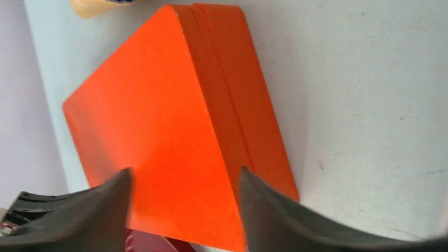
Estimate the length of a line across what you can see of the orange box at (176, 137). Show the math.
True size ≈ 19.3 cm
Opposite edges: (142, 25), (210, 245)
Size in pixels = √((210 - 142)² + (245 - 25)²) = 230 px
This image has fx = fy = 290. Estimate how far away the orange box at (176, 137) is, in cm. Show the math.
Depth = focal length × true size / size in pixels = 290 × 19.3 / 230 = 24.3 cm
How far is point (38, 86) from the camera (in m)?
0.720
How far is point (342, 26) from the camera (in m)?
0.196
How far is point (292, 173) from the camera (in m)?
0.256
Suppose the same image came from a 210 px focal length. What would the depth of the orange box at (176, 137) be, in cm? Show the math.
Depth = focal length × true size / size in pixels = 210 × 19.3 / 230 = 17.6 cm
